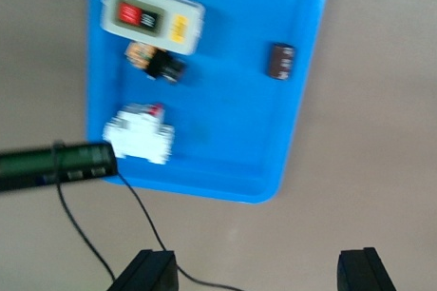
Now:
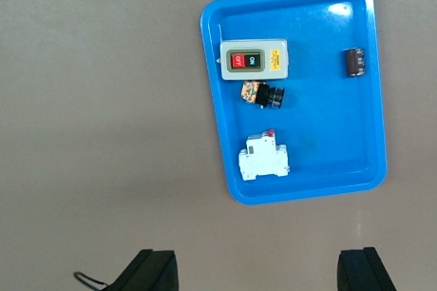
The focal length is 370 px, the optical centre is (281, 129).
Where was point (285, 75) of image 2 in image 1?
[189, 51]
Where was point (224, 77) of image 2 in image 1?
[105, 27]
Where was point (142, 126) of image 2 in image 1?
out of view
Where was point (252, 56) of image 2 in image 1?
[149, 14]
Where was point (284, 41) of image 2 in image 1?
[199, 7]
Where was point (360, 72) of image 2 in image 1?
[281, 76]
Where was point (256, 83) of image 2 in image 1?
[149, 47]
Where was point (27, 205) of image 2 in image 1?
out of view
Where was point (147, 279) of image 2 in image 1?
on the gripper
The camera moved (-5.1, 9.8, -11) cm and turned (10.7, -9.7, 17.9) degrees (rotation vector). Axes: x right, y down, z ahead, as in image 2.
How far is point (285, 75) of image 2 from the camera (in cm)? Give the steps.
Same point in image 1: (189, 51)
Lens distortion: small
With the camera's turn undone = (189, 51) rotated by (-10.7, 9.7, -17.9) degrees = (245, 142)
Parallax in y = 142 − 75 = 67 px
Pixels from centre = 142 − 129 = 13 px
Depth = (focal length × move down − pixels from centre × move ahead) / parallax = (370 × 9.8 − 13 × (-11)) / 67 = (3626 − (-143)) / 67 = 3769 / 67 = 56.3 cm
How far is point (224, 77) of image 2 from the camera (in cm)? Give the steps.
Same point in image 1: (105, 27)
Lens distortion: small
With the camera's turn undone = (105, 27) rotated by (-10.7, 9.7, -17.9) degrees = (168, 146)
Parallax in y = 146 − 77 = 69 px
Pixels from centre = 146 − 129 = 17 px
Depth = (focal length × move down − pixels from centre × move ahead) / parallax = (370 × 9.8 − 17 × (-11)) / 69 = (3626 − (-187)) / 69 = 3813 / 69 = 55.3 cm
